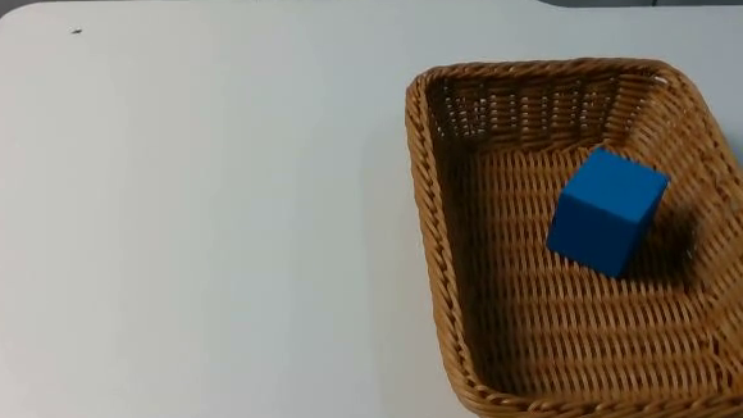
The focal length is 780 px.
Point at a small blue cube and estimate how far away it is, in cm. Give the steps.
Location: (607, 203)
Endpoints: (581, 263), (627, 160)
Span in pixels = √((627 - 581)² + (263 - 160)²) = 113 px
Physical span ≈ 7.0 cm
Depth = focal length · physical span / span in pixels = 780 · 7.0 / 113 = 48.3 cm
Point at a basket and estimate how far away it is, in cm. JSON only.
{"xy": [565, 354], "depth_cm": 47.1}
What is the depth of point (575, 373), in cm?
46.2
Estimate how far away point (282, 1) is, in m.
0.757
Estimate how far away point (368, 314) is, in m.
0.505
